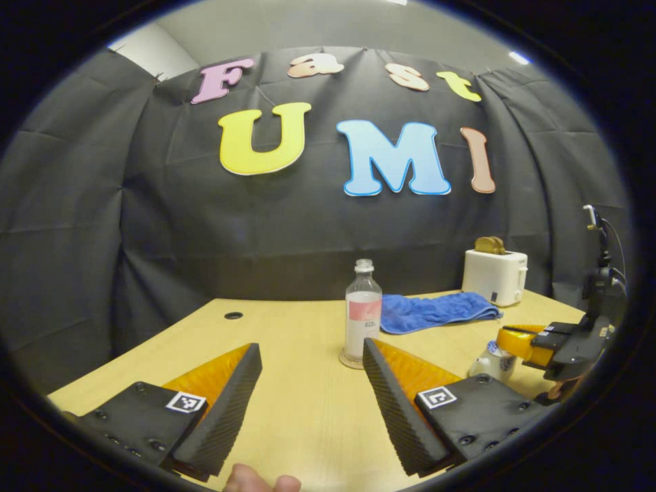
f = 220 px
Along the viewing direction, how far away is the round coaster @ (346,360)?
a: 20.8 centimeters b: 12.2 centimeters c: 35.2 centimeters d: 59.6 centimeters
c
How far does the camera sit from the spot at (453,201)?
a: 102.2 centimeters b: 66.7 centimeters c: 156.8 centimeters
b
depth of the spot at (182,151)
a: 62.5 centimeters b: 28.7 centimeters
a
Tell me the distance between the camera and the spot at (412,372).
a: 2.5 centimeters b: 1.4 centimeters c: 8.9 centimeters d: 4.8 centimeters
c
